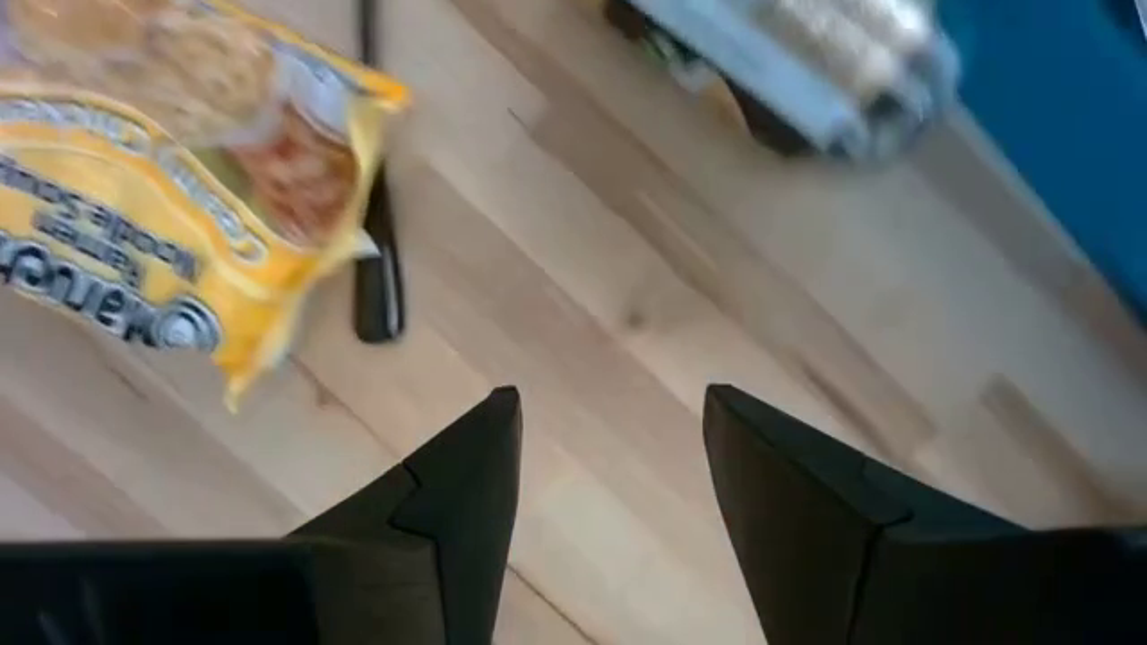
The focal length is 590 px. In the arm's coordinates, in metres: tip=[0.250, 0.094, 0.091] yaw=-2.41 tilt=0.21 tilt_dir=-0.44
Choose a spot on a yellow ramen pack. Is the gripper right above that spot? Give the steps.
Yellow ramen pack: pixel (192, 126)
Spot straight below the gripper: (622, 322)
Offset right in the picture ≈ -0.123 m
Offset up in the picture ≈ 0.063 m
Picture right, in the arm's axes = (cos(yaw), sin(yaw)) = (cos(-2.41), sin(-2.41)) = (-0.744, -0.668)
Picture up, in the arm's axes = (-sin(yaw), cos(yaw)) = (0.668, -0.744)
Move = offset right * picture right + offset up * picture up = -0.123 * (-0.744, -0.668) + 0.063 * (0.668, -0.744) = (0.134, 0.035) m
New position = tip + move = (0.250, 0.094) + (0.134, 0.035) = (0.384, 0.129) m
Distance to move = sqrt(0.134^2 + 0.035^2) = 0.138 m
Lined up (within 0.02 m)? 0.138 >= 0.02, so no
